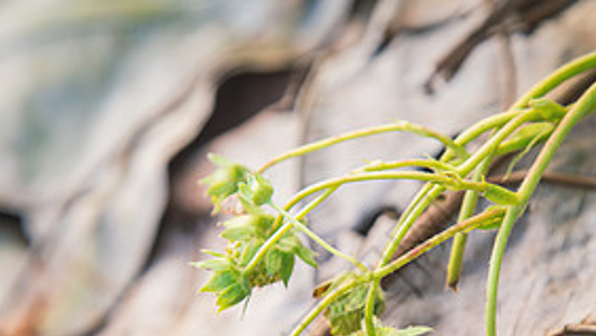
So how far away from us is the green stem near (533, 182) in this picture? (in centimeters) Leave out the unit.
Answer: 24.1
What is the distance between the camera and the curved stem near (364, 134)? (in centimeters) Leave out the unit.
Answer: 25.2
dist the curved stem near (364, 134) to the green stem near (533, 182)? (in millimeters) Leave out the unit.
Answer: 31
